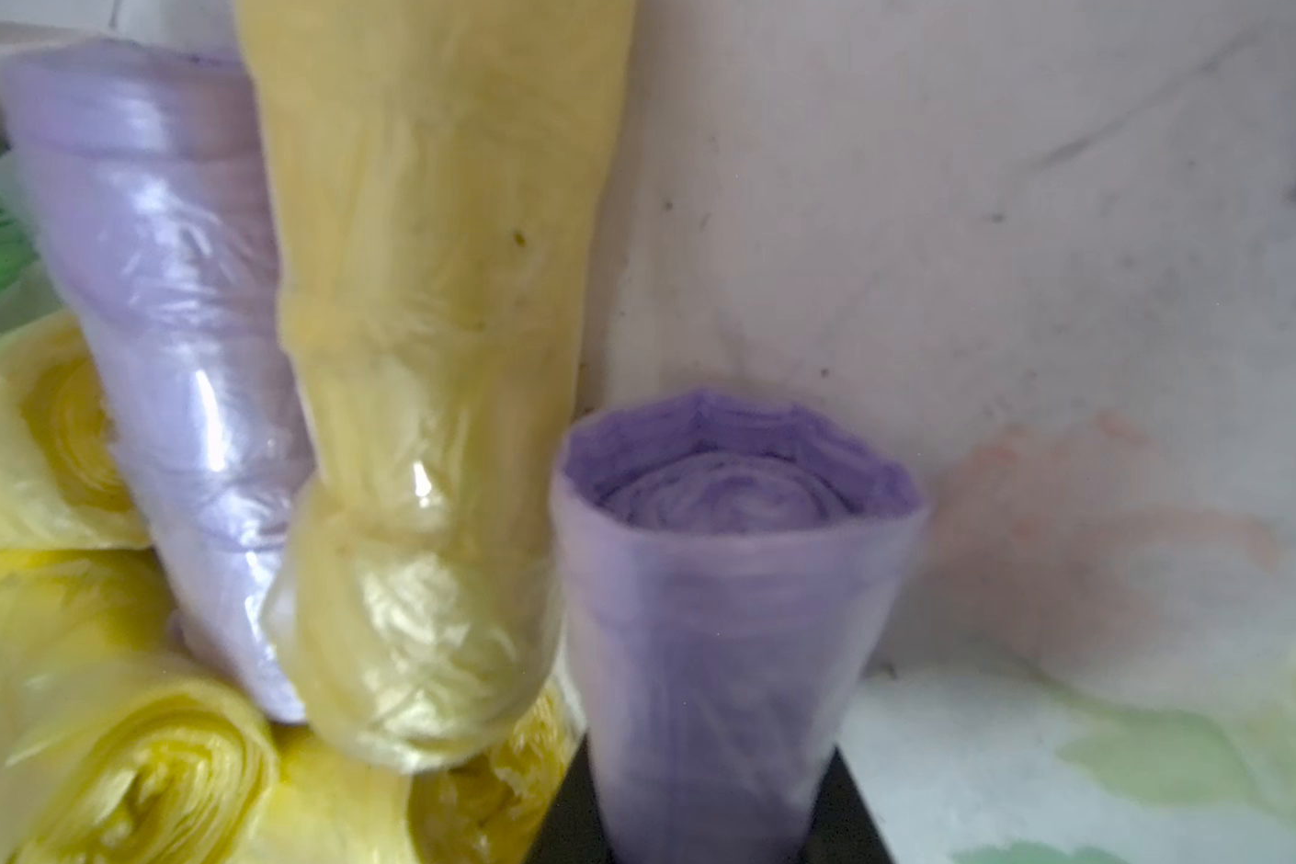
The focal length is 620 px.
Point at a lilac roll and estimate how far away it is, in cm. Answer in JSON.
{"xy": [132, 127], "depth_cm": 7.6}
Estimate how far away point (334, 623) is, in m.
0.08
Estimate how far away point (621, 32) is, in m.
0.07
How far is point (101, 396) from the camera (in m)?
0.11
